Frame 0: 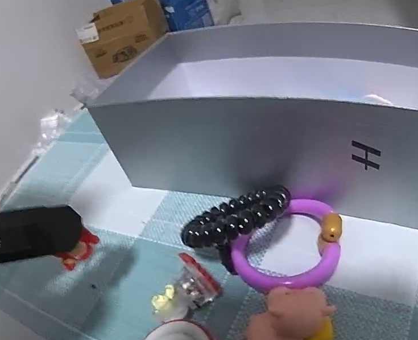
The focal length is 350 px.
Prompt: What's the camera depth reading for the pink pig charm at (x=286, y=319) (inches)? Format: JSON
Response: {"value_in": 4.3}

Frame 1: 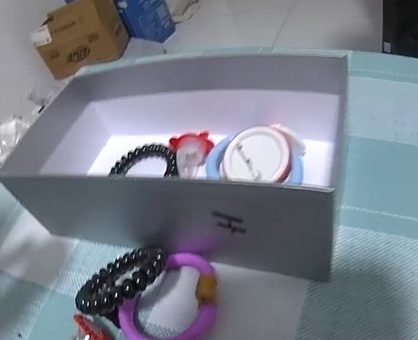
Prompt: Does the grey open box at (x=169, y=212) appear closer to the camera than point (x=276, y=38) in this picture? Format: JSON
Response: {"value": true}

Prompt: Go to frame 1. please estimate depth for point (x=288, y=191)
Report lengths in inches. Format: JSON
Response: {"value_in": 4.5}

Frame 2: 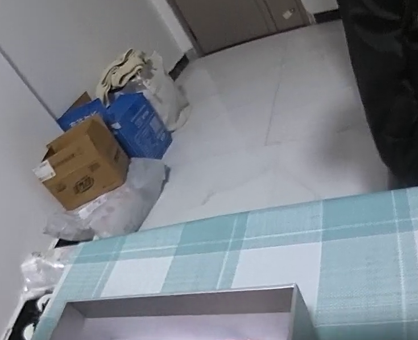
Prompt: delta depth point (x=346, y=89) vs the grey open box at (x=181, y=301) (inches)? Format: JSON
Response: {"value_in": 43.7}

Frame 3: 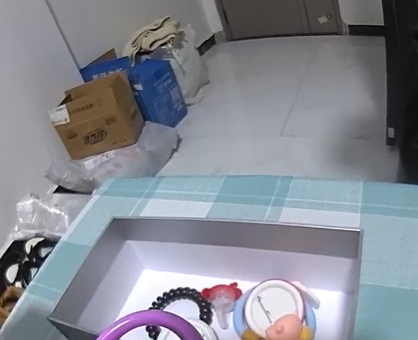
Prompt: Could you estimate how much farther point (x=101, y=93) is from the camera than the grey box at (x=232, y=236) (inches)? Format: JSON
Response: {"value_in": 34.1}

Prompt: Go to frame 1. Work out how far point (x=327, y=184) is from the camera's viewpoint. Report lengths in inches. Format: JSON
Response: {"value_in": 7.4}

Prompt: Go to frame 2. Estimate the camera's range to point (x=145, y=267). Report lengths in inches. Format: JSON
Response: {"value_in": 13.0}

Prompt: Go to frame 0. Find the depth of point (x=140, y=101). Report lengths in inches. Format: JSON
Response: {"value_in": 6.4}

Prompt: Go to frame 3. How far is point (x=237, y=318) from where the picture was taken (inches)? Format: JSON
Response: {"value_in": 8.6}

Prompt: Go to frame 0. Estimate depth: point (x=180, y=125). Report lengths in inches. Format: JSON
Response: {"value_in": 6.5}

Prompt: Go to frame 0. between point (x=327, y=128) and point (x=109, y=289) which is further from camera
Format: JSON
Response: {"value": "point (x=109, y=289)"}

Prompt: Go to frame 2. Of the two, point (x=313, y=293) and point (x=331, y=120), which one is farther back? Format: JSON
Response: {"value": "point (x=331, y=120)"}

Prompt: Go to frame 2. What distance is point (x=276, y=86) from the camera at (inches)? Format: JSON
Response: {"value_in": 62.4}

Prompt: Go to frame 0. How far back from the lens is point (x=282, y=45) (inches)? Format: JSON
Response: {"value_in": 8.4}

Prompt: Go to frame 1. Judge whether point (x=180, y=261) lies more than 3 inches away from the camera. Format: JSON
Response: {"value": true}

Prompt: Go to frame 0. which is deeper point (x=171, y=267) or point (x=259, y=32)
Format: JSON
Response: {"value": "point (x=259, y=32)"}

